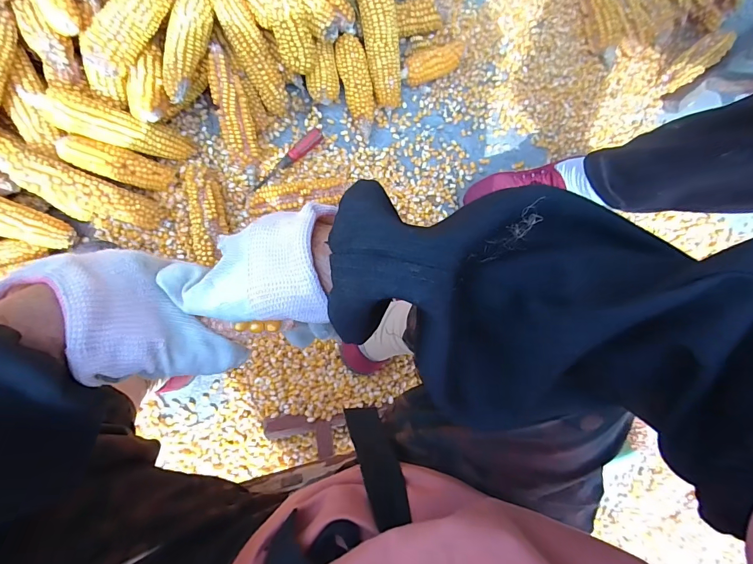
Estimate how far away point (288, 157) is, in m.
0.574
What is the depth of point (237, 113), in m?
0.518
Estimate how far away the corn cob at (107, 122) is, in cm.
49.7
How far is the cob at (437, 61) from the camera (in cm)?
60.9
